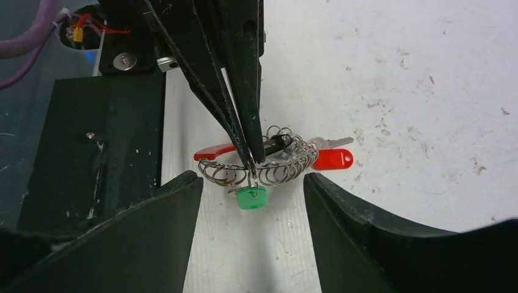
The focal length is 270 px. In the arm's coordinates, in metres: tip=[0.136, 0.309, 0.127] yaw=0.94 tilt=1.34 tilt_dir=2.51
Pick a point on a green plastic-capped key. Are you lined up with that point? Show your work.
Green plastic-capped key: pixel (252, 199)
Where the gripper would land, going straight down: (251, 195)
Gap right in the picture ≈ 0.000 m
Gap up in the picture ≈ -0.001 m
Picture right, in the arm's axes = (cos(yaw), sin(yaw)) = (cos(0.94), sin(0.94)) = (0.590, 0.808)
Picture up, in the arm's axes = (-sin(yaw), cos(yaw)) = (-0.808, 0.590)
Move = gap right × picture right + gap up × picture up = 0.000 × (0.590, 0.808) + (-0.001) × (-0.808, 0.590) = (0.001, -0.001) m
New position = tip + move = (0.136, 0.309) + (0.001, -0.001) = (0.137, 0.308) m
Length of the move = √(0.001² + (-0.001)²) = 0.001 m
Lined up (within 0.02 m)? 0.001 < 0.02, so yes
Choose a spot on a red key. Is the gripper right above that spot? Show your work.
Red key: pixel (335, 158)
Where the gripper would land, going straight down: (251, 195)
Gap right in the picture ≈ 0.089 m
Gap up in the picture ≈ 0.066 m
Picture right, in the arm's axes = (cos(yaw), sin(yaw)) = (cos(0.94), sin(0.94)) = (0.590, 0.808)
Picture up, in the arm's axes = (-sin(yaw), cos(yaw)) = (-0.808, 0.590)
Move = gap right × picture right + gap up × picture up = 0.089 × (0.590, 0.808) + 0.066 × (-0.808, 0.590) = (-0.001, 0.111) m
New position = tip + move = (0.136, 0.309) + (-0.001, 0.111) = (0.135, 0.420) m
Length of the move = √((-0.001)² + 0.111²) = 0.111 m
Lined up (within 0.02 m)? 0.111 ≥ 0.02, so no
